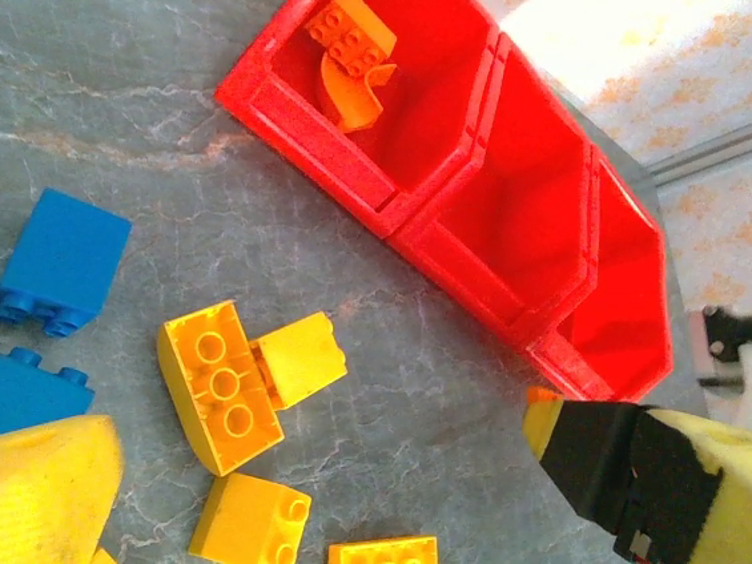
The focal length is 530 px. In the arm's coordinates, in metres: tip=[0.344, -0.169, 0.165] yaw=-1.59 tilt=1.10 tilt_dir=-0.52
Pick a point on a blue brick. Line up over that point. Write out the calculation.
Blue brick: at (60, 270)
Spot straight below the gripper: (98, 467)
Error right in the picture: about -0.034 m
Error up in the picture: about 0.060 m
Picture right, in the arm's axes = (cos(yaw), sin(yaw)) = (cos(-1.59), sin(-1.59)) = (-0.019, -1.000)
Picture up, in the arm's axes = (-sin(yaw), cos(yaw)) = (1.000, -0.019)
Move = error right * picture right + error up * picture up = -0.034 * (-0.019, -1.000) + 0.060 * (1.000, -0.019) = (0.061, 0.033) m
Target = tip + move = (0.344, -0.169) + (0.061, 0.033) = (0.405, -0.136) m
Distance to move = sqrt(0.061^2 + 0.033^2) = 0.069 m
Already lined up (within 0.02 m)? 0.069 >= 0.02, so no
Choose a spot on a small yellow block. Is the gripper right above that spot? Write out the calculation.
Small yellow block: at (253, 520)
Spot straight below the gripper: (98, 467)
Error right in the picture: about 0.054 m
Error up in the picture: about -0.018 m
Picture right, in the arm's axes = (cos(yaw), sin(yaw)) = (cos(-1.59), sin(-1.59)) = (-0.019, -1.000)
Picture up, in the arm's axes = (-sin(yaw), cos(yaw)) = (1.000, -0.019)
Move = error right * picture right + error up * picture up = 0.054 * (-0.019, -1.000) + (-0.018) * (1.000, -0.019) = (-0.019, -0.054) m
Target = tip + move = (0.344, -0.169) + (-0.019, -0.054) = (0.325, -0.223) m
Distance to move = sqrt((-0.019)^2 + (-0.054)^2) = 0.057 m
Lined up (within 0.02 m)? 0.057 >= 0.02, so no
